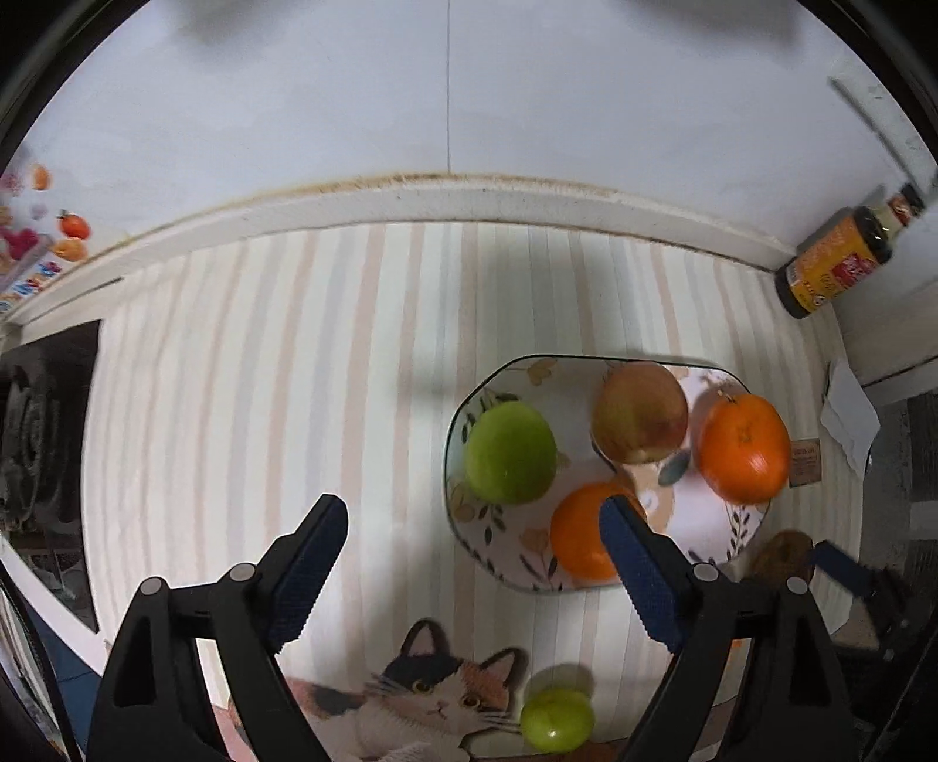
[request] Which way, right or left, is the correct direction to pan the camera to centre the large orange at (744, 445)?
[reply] right
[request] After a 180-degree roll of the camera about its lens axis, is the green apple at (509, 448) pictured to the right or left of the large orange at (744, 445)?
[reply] right
